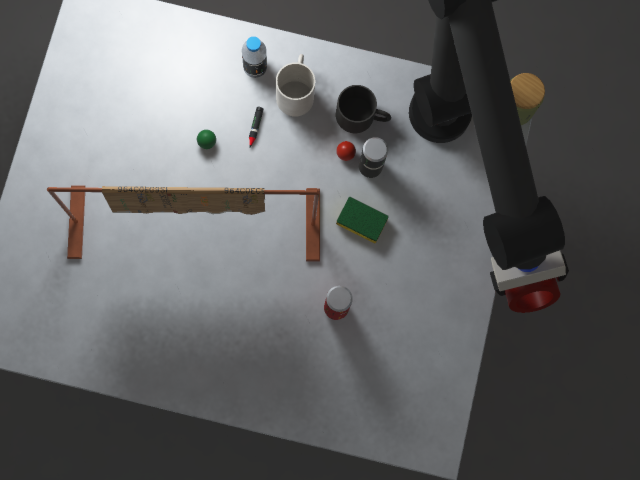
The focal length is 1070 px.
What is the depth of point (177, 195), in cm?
203.8
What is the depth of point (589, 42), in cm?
314.0
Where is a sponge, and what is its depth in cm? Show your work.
Position in the image: (362, 220)
Edges: (342, 210), (381, 229)
Span in pixels = sqrt((381 - 342)^2 + (229 - 210)^2) = 43 px
Physical span: about 9.4 cm
Distance from the camera = focal length * physical span / span in pixels = 1070 * 9.4 / 43 = 233.9 cm
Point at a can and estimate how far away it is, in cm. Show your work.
Position in the image: (338, 302)
Edges: (326, 299), (350, 306)
Span in pixels = sqrt((350 - 326)^2 + (306 - 299)^2) = 25 px
Physical span: about 5.0 cm
Distance from the camera = focal length * physical span / span in pixels = 1070 * 5.0 / 25 = 214.0 cm
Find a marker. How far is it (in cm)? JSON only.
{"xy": [255, 125], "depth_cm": 234.2}
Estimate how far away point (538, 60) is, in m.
3.123
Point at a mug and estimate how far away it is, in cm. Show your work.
Position in the image: (358, 109)
Edges: (339, 125), (375, 98)
Span in pixels = sqrt((375 - 339)^2 + (125 - 98)^2) = 45 px
Physical span: about 9.8 cm
Distance from the camera = focal length * physical span / span in pixels = 1070 * 9.8 / 45 = 233.0 cm
